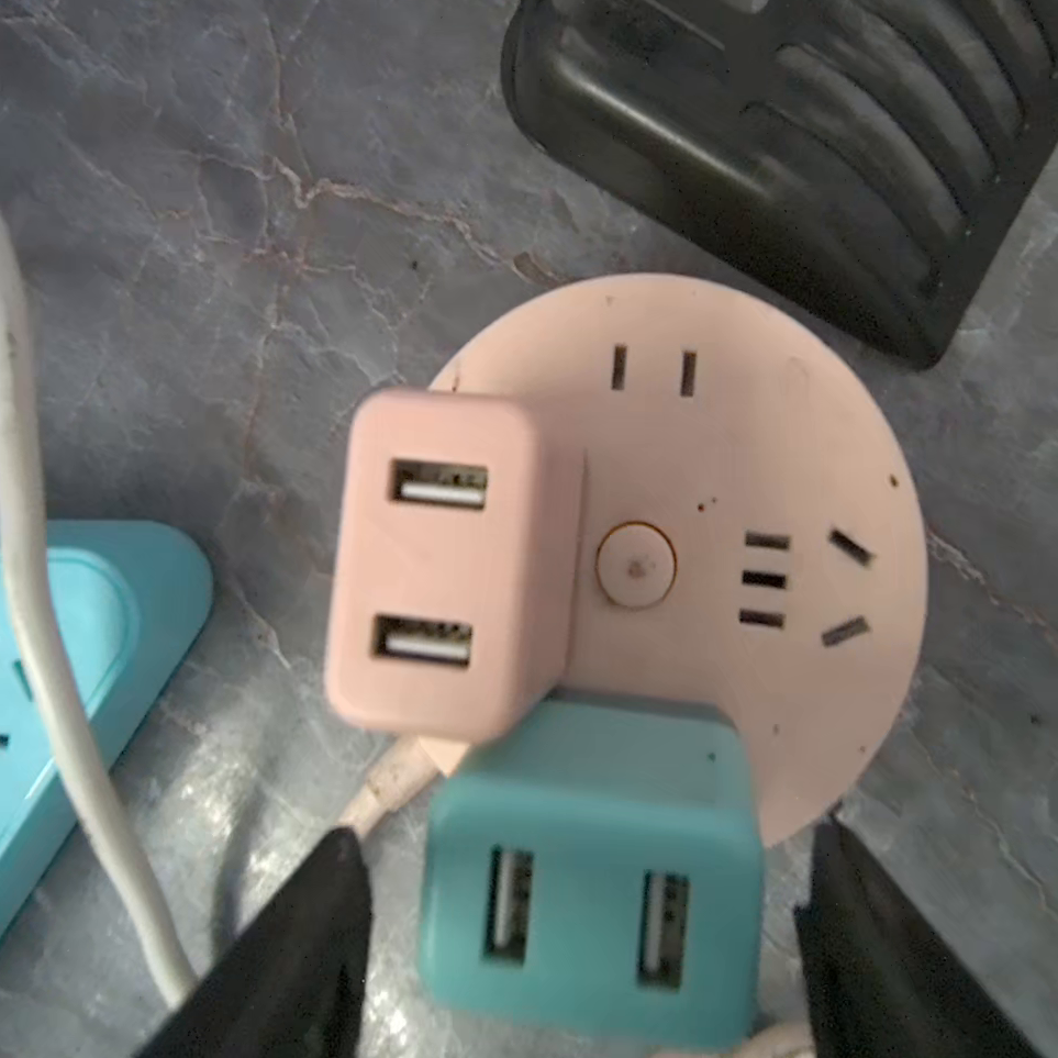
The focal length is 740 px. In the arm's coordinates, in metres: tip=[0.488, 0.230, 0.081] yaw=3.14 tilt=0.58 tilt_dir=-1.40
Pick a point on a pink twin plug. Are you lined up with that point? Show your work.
Pink twin plug: at (445, 569)
Where the gripper would land: (577, 884)
Gap right in the picture ≈ -0.016 m
Gap up in the picture ≈ 0.037 m
Picture right, in the arm's axes = (cos(yaw), sin(yaw)) = (cos(3.14), sin(3.14)) = (-1.000, 0.002)
Picture up, in the arm's axes = (-sin(yaw), cos(yaw)) = (-0.002, -1.000)
Move = gap right × picture right + gap up × picture up = -0.016 × (-1.000, 0.002) + 0.037 × (-0.002, -1.000) = (0.016, -0.037) m
Target = tip + move = (0.488, 0.230) + (0.016, -0.037) = (0.504, 0.193) m
Length of the move = √(0.016² + (-0.037)²) = 0.040 m
Lined up (within 0.02 m)? 0.040 ≥ 0.02, so no
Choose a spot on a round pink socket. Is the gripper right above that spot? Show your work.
Round pink socket: at (766, 454)
Where the gripper would land: (577, 884)
Gap right in the picture ≈ 0.030 m
Gap up in the picture ≈ 0.056 m
Picture right, in the arm's axes = (cos(yaw), sin(yaw)) = (cos(3.14), sin(3.14)) = (-1.000, 0.002)
Picture up, in the arm's axes = (-sin(yaw), cos(yaw)) = (-0.002, -1.000)
Move = gap right × picture right + gap up × picture up = 0.030 × (-1.000, 0.002) + 0.056 × (-0.002, -1.000) = (-0.030, -0.056) m
Target = tip + move = (0.488, 0.230) + (-0.030, -0.056) = (0.458, 0.174) m
Length of the move = √((-0.030)² + (-0.056)²) = 0.064 m
Lined up (within 0.02 m)? 0.064 ≥ 0.02, so no
